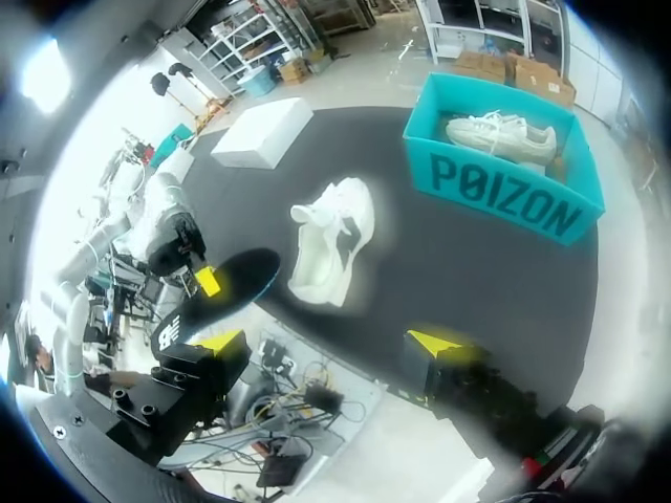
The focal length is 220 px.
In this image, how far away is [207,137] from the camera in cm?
124.3

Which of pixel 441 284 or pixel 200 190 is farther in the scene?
pixel 200 190

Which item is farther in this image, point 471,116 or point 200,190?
point 200,190

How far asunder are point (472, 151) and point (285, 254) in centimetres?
46.4

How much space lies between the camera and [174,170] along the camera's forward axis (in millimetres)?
1101

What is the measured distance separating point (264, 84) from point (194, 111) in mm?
1845

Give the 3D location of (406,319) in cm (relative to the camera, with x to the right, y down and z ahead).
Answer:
(14.2, 11.9, 37.7)

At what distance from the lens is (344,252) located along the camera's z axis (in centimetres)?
41.4

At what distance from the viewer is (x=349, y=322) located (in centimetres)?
42.2

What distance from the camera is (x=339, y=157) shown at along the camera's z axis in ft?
1.92

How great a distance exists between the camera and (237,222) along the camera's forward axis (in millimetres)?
682

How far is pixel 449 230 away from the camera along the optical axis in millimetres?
394

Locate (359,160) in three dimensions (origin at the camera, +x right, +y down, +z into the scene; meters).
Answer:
(0.081, -0.250, 0.551)

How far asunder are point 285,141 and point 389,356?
28.06 inches

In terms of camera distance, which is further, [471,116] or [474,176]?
[471,116]

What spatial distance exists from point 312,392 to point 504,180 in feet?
3.88

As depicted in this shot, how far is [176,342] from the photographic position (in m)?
0.23

